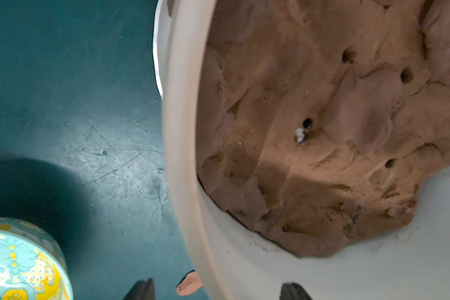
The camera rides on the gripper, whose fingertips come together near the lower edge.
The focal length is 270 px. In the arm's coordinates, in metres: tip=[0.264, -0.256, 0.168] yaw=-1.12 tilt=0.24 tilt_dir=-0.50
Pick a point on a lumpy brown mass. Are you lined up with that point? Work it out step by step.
Lumpy brown mass: pixel (369, 30)
Going straight down, the gripper lands at: (184, 145)
Offset right in the picture ≈ 0.074 m
Offset up in the picture ≈ 0.085 m
Picture right, in the arm's axes = (cos(yaw), sin(yaw)) = (cos(-1.12), sin(-1.12)) = (0.436, -0.900)
Picture up, in the arm's axes = (-sin(yaw), cos(yaw)) = (0.900, 0.436)
Move = offset right × picture right + offset up × picture up = 0.074 × (0.436, -0.900) + 0.085 × (0.900, 0.436) = (0.109, -0.030) m
Goal = tip + move = (0.264, -0.256) + (0.109, -0.030) = (0.373, -0.286) m
Length of the move = √(0.109² + (-0.030)²) = 0.113 m
Lined up (within 0.02 m)? 0.113 ≥ 0.02, so no
